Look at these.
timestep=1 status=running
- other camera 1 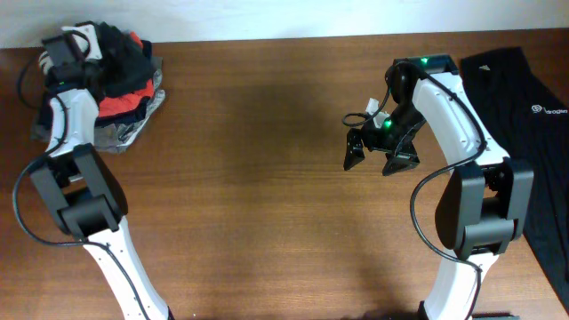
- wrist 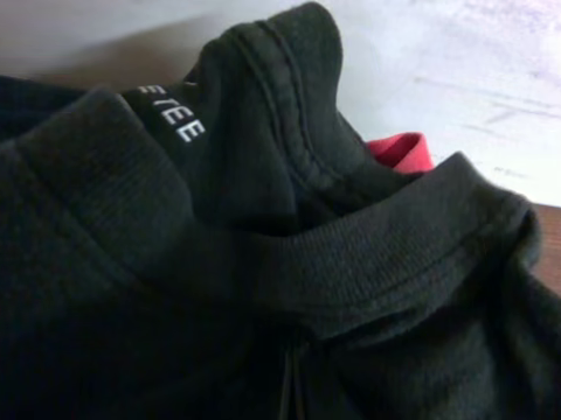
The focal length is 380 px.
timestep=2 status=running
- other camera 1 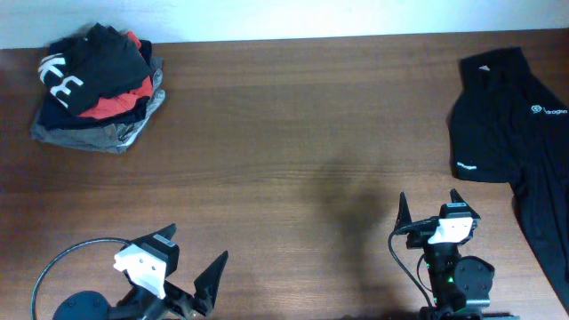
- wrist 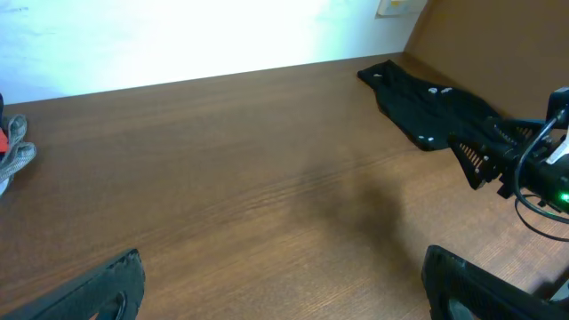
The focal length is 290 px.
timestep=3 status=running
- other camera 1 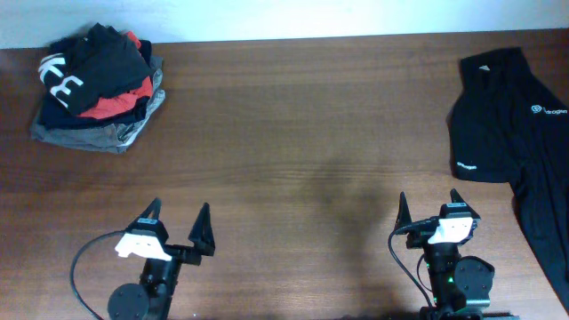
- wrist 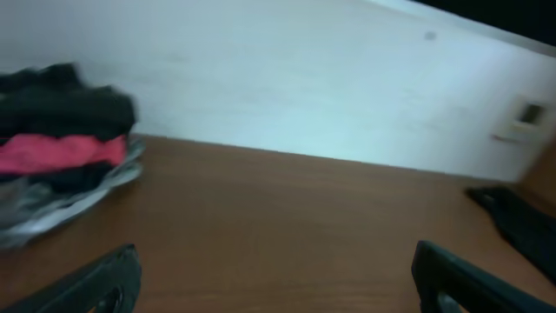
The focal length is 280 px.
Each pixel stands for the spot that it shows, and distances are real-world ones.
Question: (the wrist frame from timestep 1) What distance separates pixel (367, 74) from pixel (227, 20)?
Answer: 64mm

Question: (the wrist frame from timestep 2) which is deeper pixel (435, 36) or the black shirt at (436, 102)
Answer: Pixel (435, 36)

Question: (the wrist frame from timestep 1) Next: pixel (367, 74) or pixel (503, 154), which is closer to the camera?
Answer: Pixel (367, 74)

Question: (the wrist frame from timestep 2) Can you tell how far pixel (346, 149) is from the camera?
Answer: 619mm

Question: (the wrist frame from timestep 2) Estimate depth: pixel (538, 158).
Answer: 335mm

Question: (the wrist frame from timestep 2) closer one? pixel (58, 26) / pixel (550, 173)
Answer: Pixel (550, 173)

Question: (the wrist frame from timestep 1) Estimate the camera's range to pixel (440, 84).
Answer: 168mm

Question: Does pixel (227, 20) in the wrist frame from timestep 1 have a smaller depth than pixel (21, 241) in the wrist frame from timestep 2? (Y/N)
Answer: Y

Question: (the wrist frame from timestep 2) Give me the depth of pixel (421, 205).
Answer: 535mm

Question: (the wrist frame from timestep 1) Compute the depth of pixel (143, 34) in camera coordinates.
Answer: 162mm

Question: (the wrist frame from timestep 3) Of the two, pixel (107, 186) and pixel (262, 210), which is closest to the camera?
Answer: Pixel (107, 186)

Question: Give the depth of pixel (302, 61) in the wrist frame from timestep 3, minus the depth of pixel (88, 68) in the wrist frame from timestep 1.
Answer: 416mm

